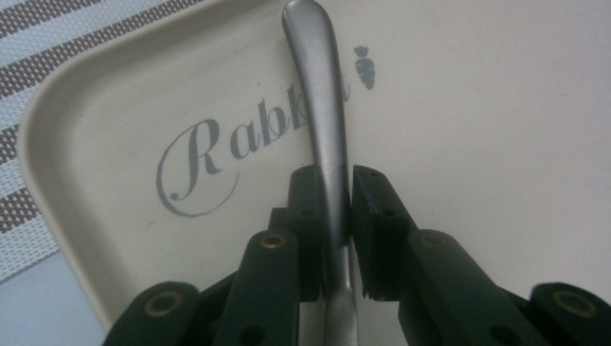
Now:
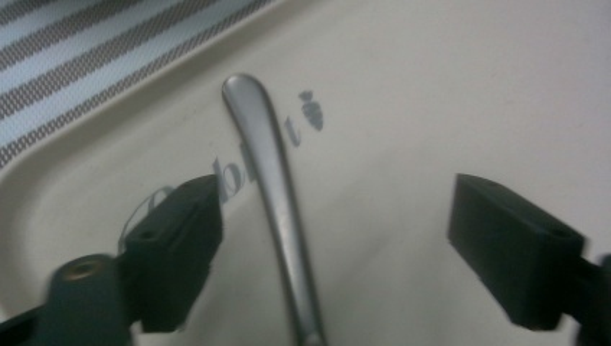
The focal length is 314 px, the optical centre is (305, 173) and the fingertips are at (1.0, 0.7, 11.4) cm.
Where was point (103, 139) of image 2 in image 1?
[151, 59]
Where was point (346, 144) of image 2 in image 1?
[393, 109]
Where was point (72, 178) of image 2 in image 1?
[117, 94]
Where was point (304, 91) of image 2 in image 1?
[360, 46]
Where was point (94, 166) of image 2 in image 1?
[140, 86]
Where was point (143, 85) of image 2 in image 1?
[199, 9]
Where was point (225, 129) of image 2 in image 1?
[275, 71]
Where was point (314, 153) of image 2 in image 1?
[361, 111]
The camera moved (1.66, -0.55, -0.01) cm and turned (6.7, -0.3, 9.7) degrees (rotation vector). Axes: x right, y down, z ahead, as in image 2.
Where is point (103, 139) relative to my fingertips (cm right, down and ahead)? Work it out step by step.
Same point in image 1: (151, 59)
Lens distortion: small
Corrected for the turn = (151, 59) rotated by (-6.7, 0.3, -9.7) degrees = (144, 125)
Parallax in x = 144 - 103 = 41 px
Pixels from centre = 144 - 305 = -161 px
Depth = (focal length · move right - pixels from centre · move ahead) / parallax = (314 · 1.66 - (-161) · (-0.01)) / 41 = (521.24 - 1.61) / 41 = 519.63 / 41 = 12.7 cm
Right of the camera = (x - centre x) · depth / focal length = (103 - 305) · 12.7 / 314 = -8.2 cm
Down from the camera = (y - centre y) · depth / focal length = (139 - 173) · 12.7 / 314 = -1.4 cm
Offset = (right, down, depth) - fingertips = (-8.2, -1.4, 12.7) - (1.0, 0.7, 11.4) = (-9.2, -2.1, 1.3) cm
Is that point where the fingertips would close? no
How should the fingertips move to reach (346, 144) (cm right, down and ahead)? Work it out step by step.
Same point in image 1: (393, 109)
Lens distortion: small
Corrected for the turn = (393, 109) rotated by (-6.7, 0.3, -9.7) degrees = (384, 133)
Parallax in x = 384 - 346 = 38 px
Pixels from centre = 384 - 305 = 79 px
Depth = (focal length · move right - pixels from centre · move ahead) / parallax = (314 · 1.66 - 79 · (-0.01)) / 38 = (521.24 - (-0.79)) / 38 = 522.03 / 38 = 13.7 cm
Right of the camera = (x - centre x) · depth / focal length = (346 - 305) · 13.7 / 314 = 1.8 cm
Down from the camera = (y - centre y) · depth / focal length = (144 - 173) · 13.7 / 314 = -1.3 cm
Offset = (right, down, depth) - fingertips = (1.8, -1.3, 13.7) - (1.0, 0.7, 11.4) = (0.8, -2.0, 2.3) cm
Is that point where the fingertips would close? no
